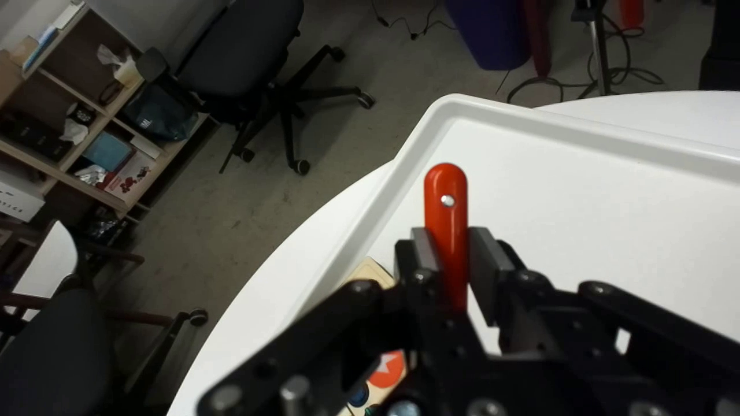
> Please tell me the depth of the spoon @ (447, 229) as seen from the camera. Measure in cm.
around 16.2cm
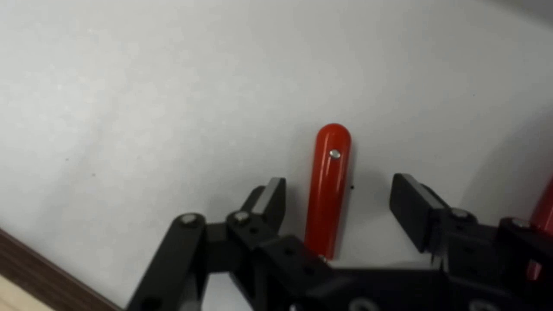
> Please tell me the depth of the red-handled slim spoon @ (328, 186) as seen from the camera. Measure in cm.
around 15.4cm
